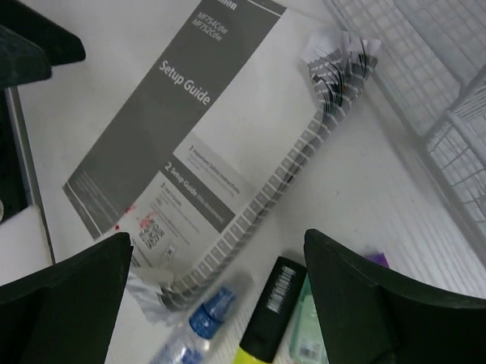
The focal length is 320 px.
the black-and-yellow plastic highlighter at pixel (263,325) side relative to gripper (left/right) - right
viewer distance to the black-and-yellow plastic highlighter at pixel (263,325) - 22.9 centimeters
